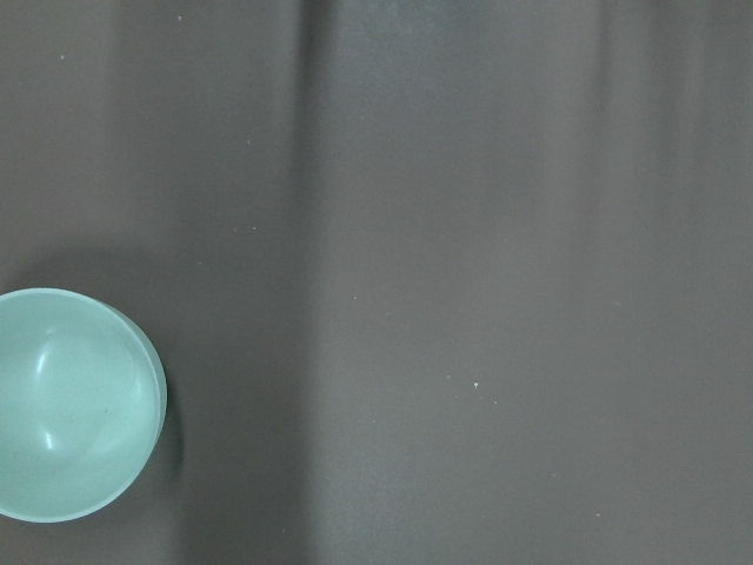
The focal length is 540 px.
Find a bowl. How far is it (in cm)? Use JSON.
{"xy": [82, 376], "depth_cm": 36.2}
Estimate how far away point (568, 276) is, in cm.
36.7
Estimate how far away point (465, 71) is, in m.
0.365
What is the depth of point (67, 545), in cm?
36.8
